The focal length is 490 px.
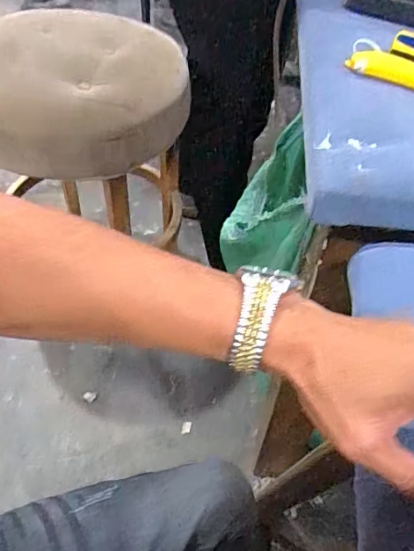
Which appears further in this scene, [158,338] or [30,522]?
[30,522]

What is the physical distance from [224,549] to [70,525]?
1.864ft

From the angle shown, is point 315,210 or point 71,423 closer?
point 315,210

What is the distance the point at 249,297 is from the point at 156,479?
1.126 ft

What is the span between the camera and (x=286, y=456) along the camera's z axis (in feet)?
3.244

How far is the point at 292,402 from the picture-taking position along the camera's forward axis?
40.09 inches

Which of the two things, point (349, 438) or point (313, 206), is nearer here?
point (349, 438)

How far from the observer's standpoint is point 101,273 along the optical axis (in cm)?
26.4

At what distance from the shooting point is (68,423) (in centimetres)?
111.0

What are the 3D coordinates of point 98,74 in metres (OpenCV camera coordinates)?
(-0.193, -0.355, 0.943)

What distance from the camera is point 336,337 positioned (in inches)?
10.18

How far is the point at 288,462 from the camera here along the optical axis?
3.227 feet

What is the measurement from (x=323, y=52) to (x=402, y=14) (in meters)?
0.126

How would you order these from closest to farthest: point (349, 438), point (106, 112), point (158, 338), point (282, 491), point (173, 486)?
point (349, 438) < point (158, 338) < point (173, 486) < point (106, 112) < point (282, 491)

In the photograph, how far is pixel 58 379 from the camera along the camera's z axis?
3.783 feet

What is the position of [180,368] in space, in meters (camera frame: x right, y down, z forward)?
(-0.062, 0.226, 1.158)

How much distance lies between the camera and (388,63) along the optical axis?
0.547 metres

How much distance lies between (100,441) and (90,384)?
5.41 inches

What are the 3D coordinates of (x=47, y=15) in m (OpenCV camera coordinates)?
(-0.323, -0.523, 1.090)

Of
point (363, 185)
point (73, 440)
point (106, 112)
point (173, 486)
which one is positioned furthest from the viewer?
point (73, 440)

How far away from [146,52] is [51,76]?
0.580ft

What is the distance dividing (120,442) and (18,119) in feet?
2.260

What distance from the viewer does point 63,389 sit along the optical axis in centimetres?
114.5
